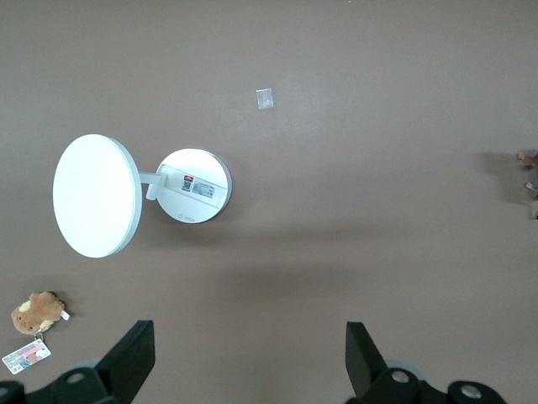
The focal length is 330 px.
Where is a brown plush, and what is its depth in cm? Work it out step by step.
Pixel: (36, 315)
Edge pixels: (27, 302), (49, 327)
Size in the image = √((49 − 27)² + (327 − 302)²) = 33 px
True size ≈ 5.6 cm
Distance = focal length × true size / size in the image = 330 × 5.6 / 33 = 56.0 cm
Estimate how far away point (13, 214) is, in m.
0.560
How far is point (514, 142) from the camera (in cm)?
50.9
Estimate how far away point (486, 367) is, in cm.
56.2
